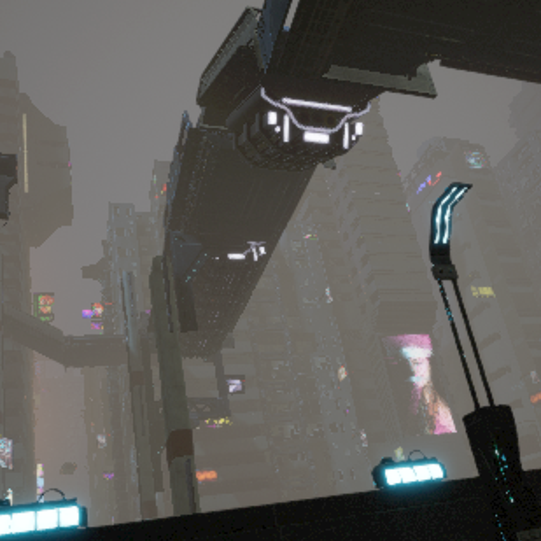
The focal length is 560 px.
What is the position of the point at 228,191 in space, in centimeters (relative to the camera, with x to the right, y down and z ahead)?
(-182, -319, 2571)

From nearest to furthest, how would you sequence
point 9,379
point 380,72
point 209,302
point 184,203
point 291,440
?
1. point 380,72
2. point 184,203
3. point 209,302
4. point 9,379
5. point 291,440

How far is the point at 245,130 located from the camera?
20259 mm

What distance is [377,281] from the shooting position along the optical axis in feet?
252

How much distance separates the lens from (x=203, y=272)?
29.3 metres

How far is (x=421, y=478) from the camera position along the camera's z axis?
8.80m

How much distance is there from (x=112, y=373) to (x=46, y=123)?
39.6 m

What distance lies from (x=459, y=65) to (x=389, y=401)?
2279 inches

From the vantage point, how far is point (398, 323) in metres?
76.6

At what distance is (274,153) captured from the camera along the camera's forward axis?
65.7 ft

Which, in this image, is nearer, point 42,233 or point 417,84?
point 417,84

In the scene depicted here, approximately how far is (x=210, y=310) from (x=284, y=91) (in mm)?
15234

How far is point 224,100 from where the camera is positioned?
68.7ft

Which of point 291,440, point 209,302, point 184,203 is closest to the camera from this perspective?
point 184,203

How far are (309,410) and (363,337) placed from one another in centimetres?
1551

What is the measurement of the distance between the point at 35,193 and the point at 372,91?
6726 cm

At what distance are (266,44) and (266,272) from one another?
196 ft

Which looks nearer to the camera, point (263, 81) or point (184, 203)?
point (263, 81)

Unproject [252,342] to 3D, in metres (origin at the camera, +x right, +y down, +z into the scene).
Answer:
(-2.19, 9.29, 69.77)

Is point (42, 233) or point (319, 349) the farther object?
point (42, 233)

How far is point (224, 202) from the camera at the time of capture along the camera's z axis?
86.2 ft

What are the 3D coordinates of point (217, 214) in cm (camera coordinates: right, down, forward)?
(-241, -234, 2694)

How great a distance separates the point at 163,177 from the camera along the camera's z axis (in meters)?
77.3
